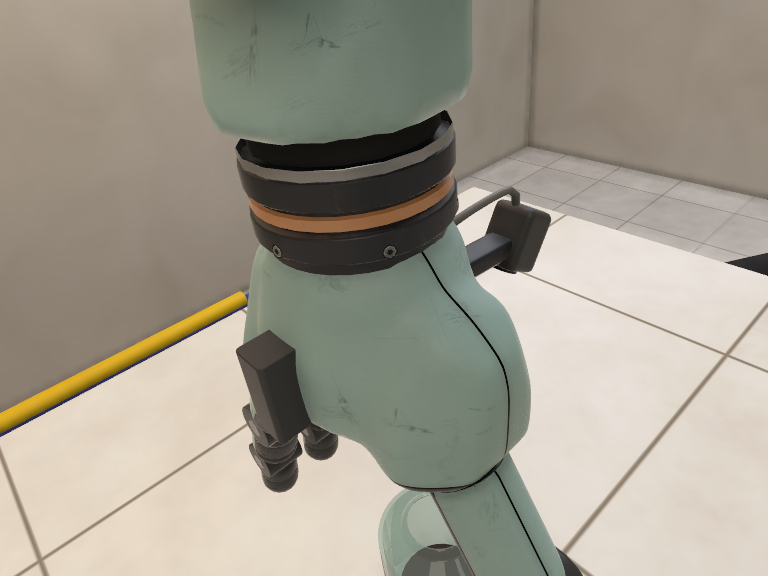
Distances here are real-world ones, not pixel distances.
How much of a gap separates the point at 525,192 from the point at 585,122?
53.8 centimetres

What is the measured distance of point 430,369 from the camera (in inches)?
5.46

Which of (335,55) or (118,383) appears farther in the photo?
(118,383)

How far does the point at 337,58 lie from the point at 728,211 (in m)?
2.58

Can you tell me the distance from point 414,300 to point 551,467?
35.8 centimetres

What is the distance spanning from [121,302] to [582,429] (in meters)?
1.70

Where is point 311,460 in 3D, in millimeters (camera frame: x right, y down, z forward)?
(-63, 151, 476)

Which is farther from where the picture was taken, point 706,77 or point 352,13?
point 706,77

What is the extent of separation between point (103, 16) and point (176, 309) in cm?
94.5

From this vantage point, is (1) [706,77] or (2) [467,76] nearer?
(2) [467,76]

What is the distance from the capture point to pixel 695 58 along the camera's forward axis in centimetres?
225.5

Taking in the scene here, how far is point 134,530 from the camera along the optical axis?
0.44 metres

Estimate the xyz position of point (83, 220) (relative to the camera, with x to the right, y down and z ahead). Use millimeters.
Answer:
(-906, -203, 1641)

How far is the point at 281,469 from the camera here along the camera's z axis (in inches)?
11.66

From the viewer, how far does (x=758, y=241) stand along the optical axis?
2.04 m

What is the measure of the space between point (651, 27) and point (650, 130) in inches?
17.35

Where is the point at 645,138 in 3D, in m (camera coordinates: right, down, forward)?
(1.229, -0.702, 2.558)

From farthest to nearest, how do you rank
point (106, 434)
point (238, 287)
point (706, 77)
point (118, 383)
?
point (706, 77) → point (238, 287) → point (118, 383) → point (106, 434)

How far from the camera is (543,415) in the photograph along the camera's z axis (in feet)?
1.61

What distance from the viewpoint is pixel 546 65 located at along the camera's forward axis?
2.77 metres

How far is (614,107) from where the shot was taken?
102.44 inches

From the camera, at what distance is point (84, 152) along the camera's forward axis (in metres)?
1.58

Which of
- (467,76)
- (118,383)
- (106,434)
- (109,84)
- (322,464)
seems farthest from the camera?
(109,84)
